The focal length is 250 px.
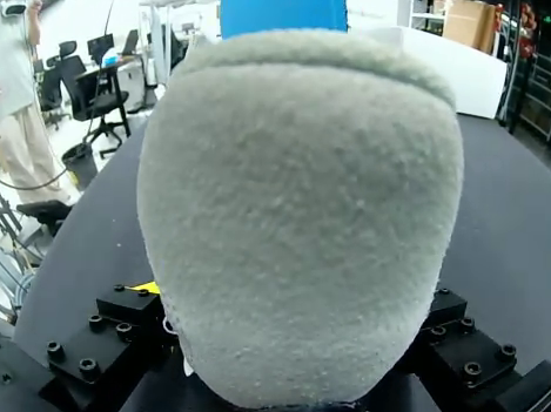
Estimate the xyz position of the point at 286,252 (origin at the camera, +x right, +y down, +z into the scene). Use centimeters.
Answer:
(0.2, 0.8, 4.4)

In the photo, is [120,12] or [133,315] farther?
[120,12]

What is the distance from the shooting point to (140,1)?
1115mm

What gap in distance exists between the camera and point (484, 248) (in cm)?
13.9

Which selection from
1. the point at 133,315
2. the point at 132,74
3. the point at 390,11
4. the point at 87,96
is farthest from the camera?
the point at 390,11

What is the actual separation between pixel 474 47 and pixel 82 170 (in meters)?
4.167

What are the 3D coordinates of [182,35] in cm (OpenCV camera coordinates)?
(-164.7, -290.7, 334.5)

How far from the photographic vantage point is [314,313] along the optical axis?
47mm

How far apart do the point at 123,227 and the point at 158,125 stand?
0.153 meters

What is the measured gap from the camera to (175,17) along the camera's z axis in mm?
3084

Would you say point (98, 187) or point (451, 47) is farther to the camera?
point (451, 47)

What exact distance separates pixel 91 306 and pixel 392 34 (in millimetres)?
507

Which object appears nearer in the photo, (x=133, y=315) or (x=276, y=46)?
(x=276, y=46)

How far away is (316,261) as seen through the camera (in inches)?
1.71

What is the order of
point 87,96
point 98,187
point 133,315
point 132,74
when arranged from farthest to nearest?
point 132,74, point 87,96, point 98,187, point 133,315

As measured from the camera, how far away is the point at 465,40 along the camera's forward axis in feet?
6.248

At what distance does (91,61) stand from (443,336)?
500.5cm

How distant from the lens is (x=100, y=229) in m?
0.160

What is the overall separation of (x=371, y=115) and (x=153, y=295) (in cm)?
8.5

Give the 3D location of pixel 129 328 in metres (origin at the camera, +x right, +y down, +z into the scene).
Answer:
(-0.045, 0.039, 0.061)

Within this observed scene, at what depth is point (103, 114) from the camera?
1633 mm

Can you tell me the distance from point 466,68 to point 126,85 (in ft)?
8.727

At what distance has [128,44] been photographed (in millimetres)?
1504
